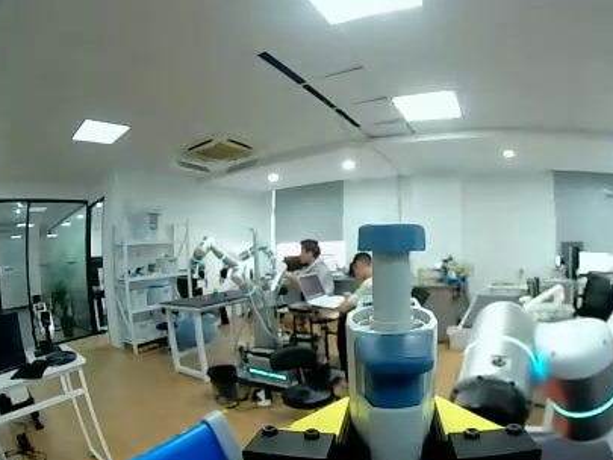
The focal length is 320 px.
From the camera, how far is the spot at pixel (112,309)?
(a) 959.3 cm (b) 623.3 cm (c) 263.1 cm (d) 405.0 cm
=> (d) 405.0 cm
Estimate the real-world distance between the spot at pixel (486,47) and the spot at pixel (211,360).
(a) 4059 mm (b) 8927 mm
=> (a) 4059 mm
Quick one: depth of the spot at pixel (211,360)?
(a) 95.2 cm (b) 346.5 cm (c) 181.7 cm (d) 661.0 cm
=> (b) 346.5 cm
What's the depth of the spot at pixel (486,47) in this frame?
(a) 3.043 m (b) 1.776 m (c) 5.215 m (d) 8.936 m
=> (b) 1.776 m
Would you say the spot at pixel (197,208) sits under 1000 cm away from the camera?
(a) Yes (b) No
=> (a) Yes
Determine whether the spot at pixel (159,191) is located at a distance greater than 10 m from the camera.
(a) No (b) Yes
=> (a) No
